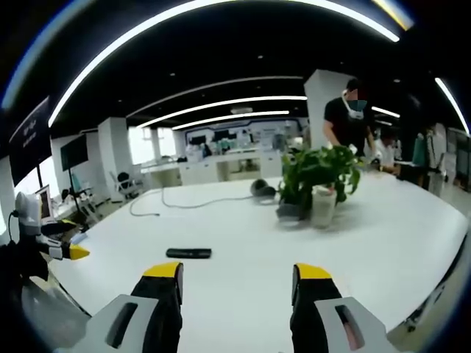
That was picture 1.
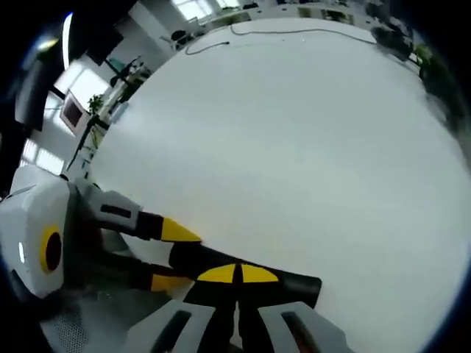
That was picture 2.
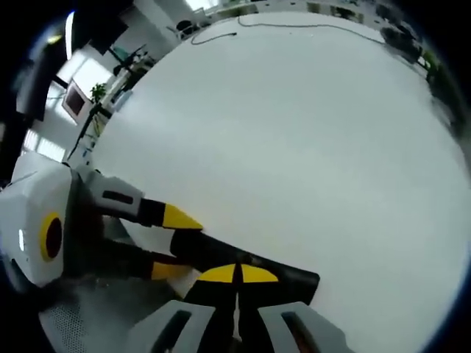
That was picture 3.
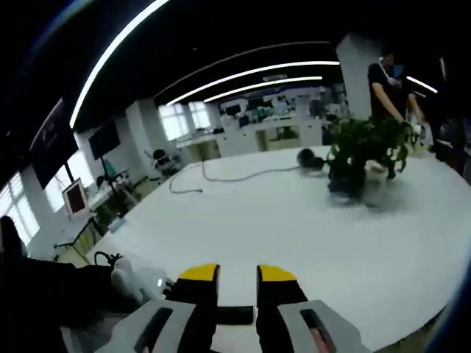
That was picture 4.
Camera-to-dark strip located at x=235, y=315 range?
23.1 centimeters
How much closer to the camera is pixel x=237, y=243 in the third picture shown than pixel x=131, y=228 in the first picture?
47.6 centimeters
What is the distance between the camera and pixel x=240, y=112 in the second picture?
20.2 centimeters
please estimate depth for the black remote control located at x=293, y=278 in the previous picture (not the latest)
10.6 centimeters
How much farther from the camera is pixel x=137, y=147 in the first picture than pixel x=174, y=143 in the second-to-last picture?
351.1 centimeters
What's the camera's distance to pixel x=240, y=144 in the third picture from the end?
18.2 centimeters
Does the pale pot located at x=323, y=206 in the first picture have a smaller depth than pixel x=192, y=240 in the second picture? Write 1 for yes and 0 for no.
0
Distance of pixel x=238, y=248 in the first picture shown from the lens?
45.1 centimeters
